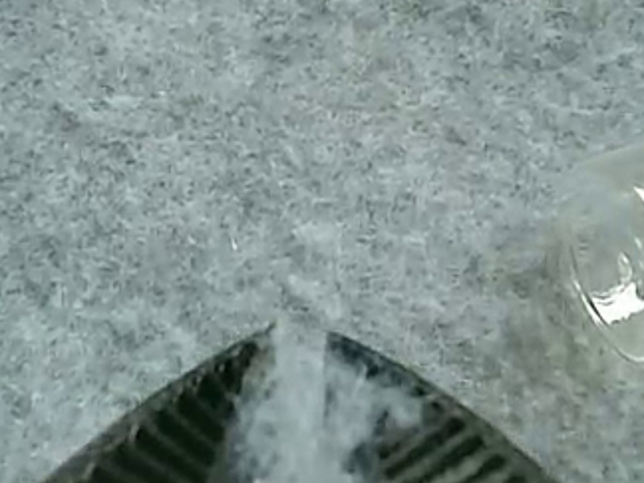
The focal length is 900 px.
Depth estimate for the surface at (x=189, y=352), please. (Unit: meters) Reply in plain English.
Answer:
Relative to the camera, the surface at (x=189, y=352) sits at a depth of 0.181 meters.
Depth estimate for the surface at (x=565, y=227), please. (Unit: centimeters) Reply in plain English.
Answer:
The surface at (x=565, y=227) is at a depth of 19.1 centimeters.
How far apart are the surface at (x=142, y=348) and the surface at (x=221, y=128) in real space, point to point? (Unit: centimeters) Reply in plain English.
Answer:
The surface at (x=142, y=348) and the surface at (x=221, y=128) sit about 5.2 centimeters from each other.
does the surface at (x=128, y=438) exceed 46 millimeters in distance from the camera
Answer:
yes
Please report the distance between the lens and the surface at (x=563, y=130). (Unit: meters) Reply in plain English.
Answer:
From the lens, the surface at (x=563, y=130) is about 0.199 meters away.
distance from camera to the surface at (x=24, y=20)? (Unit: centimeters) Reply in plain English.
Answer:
The distance between the lens and the surface at (x=24, y=20) is 20.8 centimeters.
